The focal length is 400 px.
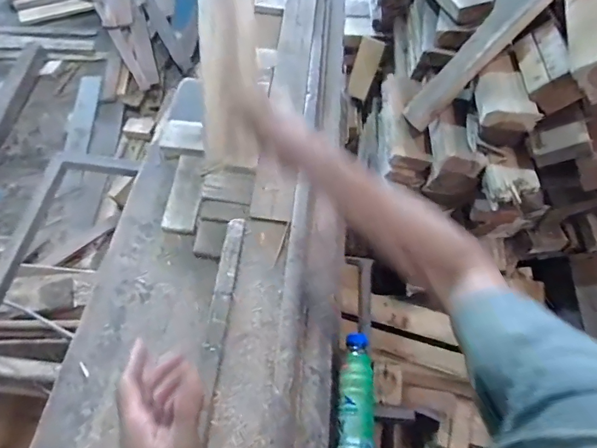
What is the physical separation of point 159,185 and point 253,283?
1.091 feet

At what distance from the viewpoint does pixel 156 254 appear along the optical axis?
845 millimetres

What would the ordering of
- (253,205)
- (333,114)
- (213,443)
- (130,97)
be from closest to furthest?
(213,443) → (253,205) → (333,114) → (130,97)

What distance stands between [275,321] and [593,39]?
0.725 meters

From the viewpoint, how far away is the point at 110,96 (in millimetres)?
2040

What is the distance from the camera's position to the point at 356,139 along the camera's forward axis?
120.7 centimetres

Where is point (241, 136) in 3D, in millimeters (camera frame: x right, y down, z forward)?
(-73, -113, 518)

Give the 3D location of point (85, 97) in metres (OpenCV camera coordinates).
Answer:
(-1.077, -0.642, 2.033)

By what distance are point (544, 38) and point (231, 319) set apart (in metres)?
0.788

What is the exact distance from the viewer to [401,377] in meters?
1.028

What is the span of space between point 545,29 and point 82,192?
165.5 cm

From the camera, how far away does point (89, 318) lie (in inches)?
29.96

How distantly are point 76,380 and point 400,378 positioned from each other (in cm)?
72.8

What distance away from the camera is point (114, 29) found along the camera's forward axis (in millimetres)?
2246

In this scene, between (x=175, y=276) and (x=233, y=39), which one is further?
(x=175, y=276)

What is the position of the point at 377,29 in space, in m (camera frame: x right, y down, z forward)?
(0.230, -0.570, 1.177)

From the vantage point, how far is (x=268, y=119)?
51.7 cm

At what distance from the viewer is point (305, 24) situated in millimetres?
1179

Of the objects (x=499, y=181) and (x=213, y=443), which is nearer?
(x=213, y=443)

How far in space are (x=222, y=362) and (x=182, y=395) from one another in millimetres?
372

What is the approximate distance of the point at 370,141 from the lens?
40.47 inches

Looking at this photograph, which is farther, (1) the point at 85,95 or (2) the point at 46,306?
(1) the point at 85,95

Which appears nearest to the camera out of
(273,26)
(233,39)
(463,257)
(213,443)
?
(463,257)
